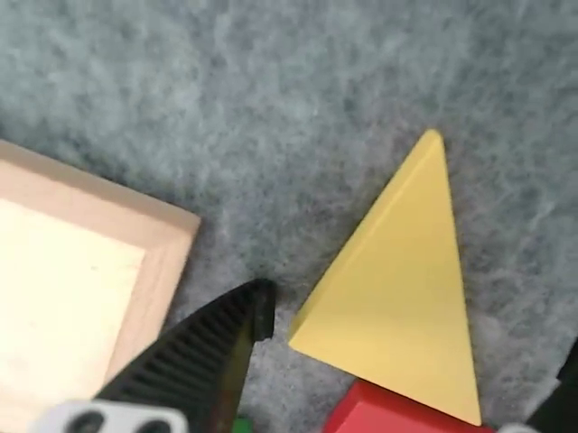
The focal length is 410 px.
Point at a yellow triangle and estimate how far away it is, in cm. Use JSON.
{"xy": [396, 288], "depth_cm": 10.9}
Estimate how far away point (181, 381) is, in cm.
8.4
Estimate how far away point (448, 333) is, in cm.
11.5
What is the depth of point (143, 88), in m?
0.098
